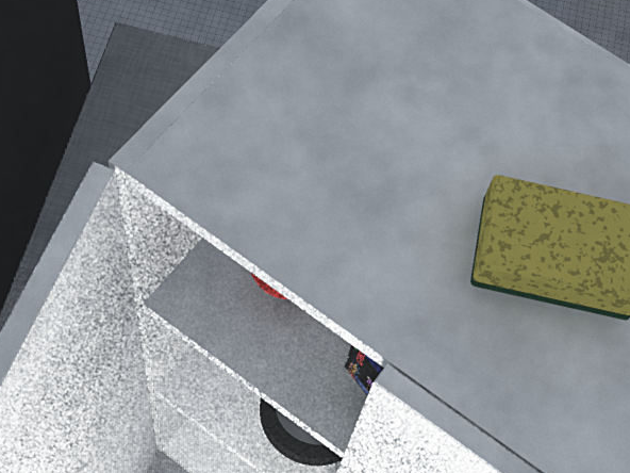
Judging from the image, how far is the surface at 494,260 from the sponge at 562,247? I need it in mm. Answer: Looks like 40 millimetres.
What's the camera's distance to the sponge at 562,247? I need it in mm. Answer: It's roughly 616 millimetres from the lens.
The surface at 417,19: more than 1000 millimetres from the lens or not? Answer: no
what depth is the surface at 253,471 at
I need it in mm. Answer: Roughly 1165 millimetres.
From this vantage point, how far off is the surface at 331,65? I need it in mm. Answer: Around 691 millimetres.
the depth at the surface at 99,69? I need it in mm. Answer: Maybe 1382 millimetres.
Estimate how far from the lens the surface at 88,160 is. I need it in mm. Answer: About 1325 millimetres from the camera.
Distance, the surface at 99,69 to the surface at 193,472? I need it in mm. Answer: It comes to 521 millimetres.
